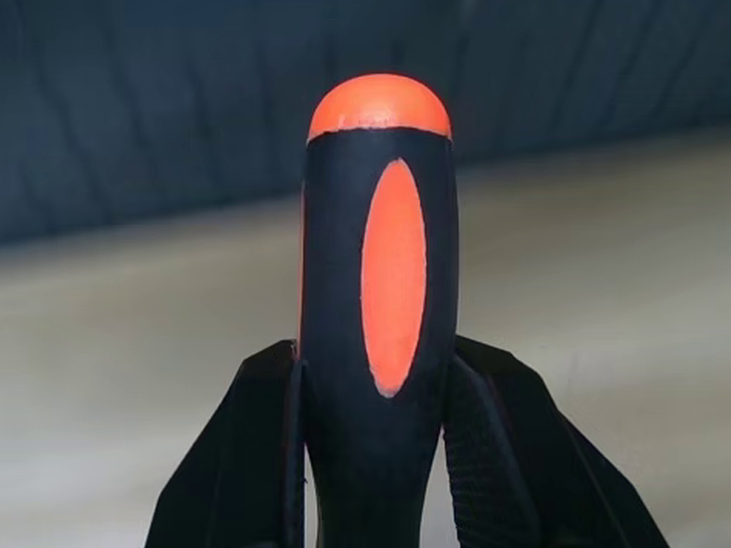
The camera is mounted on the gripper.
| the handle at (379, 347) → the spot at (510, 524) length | 3cm |
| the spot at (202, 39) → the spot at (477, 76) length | 10cm |
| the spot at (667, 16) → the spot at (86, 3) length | 20cm |
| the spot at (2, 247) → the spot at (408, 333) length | 24cm |
